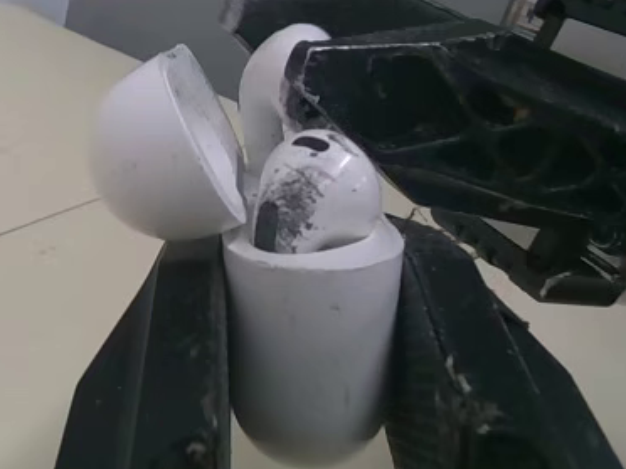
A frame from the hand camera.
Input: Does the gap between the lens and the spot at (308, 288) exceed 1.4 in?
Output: yes
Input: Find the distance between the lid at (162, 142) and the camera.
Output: Close to 2.7 in.
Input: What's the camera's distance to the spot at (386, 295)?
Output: Roughly 2.8 in from the viewpoint.
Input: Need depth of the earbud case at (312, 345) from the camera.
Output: Approximately 2.8 in.
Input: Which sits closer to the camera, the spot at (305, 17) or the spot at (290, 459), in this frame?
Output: That would be the spot at (290, 459).
